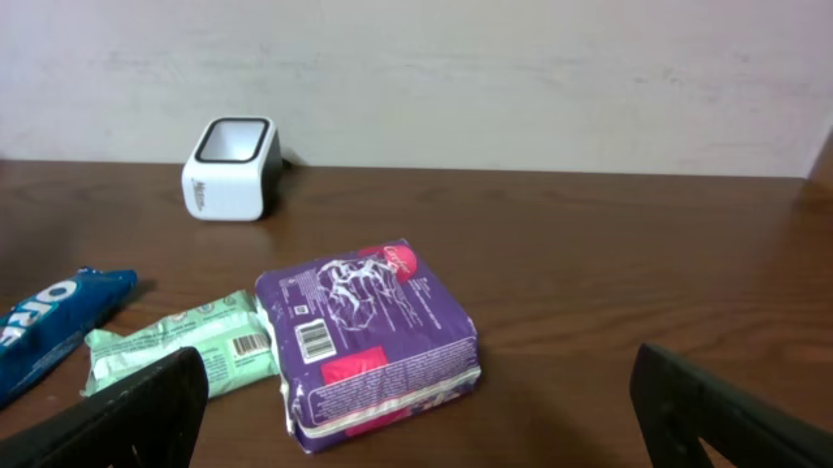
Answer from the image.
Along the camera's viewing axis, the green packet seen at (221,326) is 11.2 inches out.
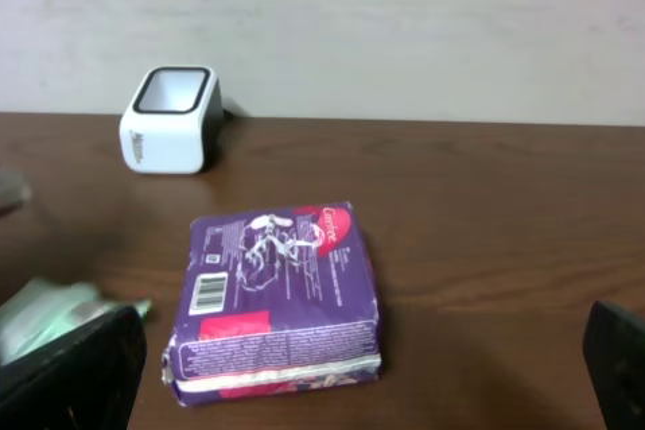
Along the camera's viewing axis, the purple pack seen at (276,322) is 8.9 inches out.
